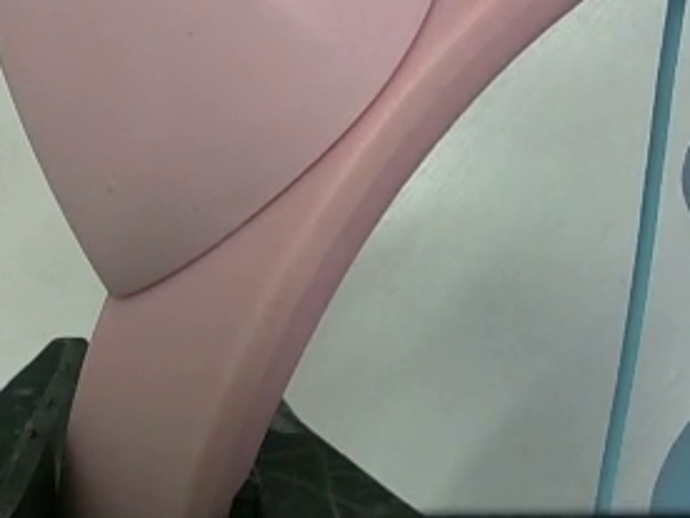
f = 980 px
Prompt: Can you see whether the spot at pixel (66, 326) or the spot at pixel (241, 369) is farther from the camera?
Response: the spot at pixel (66, 326)

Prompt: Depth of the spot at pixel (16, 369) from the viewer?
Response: 40.1 centimetres

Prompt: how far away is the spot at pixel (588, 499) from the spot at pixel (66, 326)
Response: 22.3 centimetres

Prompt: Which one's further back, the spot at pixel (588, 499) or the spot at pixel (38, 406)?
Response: the spot at pixel (588, 499)

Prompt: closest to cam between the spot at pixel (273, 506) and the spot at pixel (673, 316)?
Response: the spot at pixel (273, 506)

